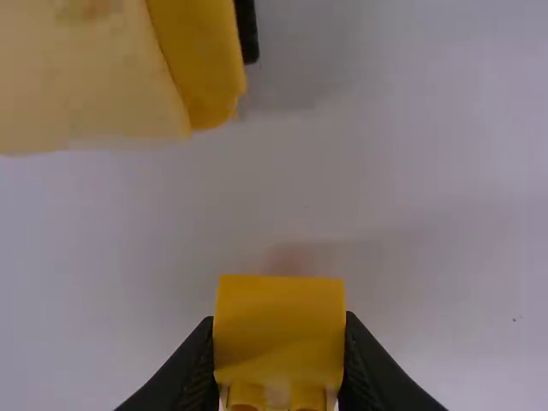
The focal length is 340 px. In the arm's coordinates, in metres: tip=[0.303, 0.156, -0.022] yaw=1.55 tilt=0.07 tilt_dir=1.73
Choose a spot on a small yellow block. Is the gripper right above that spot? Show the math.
Small yellow block: at (279, 312)
Where the gripper would land: (277, 332)
Gap right in the image ~ 0.001 m
Gap up in the image ~ 0.015 m
Image right, in the arm's axes = (cos(yaw), sin(yaw)) = (cos(1.55), sin(1.55)) = (0.021, 1.000)
Image up, in the arm's axes = (-sin(yaw), cos(yaw)) = (-1.000, 0.021)
Move = gap right * image right + gap up * image up = 0.001 * (0.021, 1.000) + 0.015 * (-1.000, 0.021) = (-0.015, 0.001) m
New position = tip + move = (0.303, 0.156) + (-0.015, 0.001) = (0.288, 0.157) m
Distance to move = sqrt((-0.015)**2 + 0.001**2) = 0.015 m
Lined up (within 0.02 m)? 0.015 < 0.02, so yes
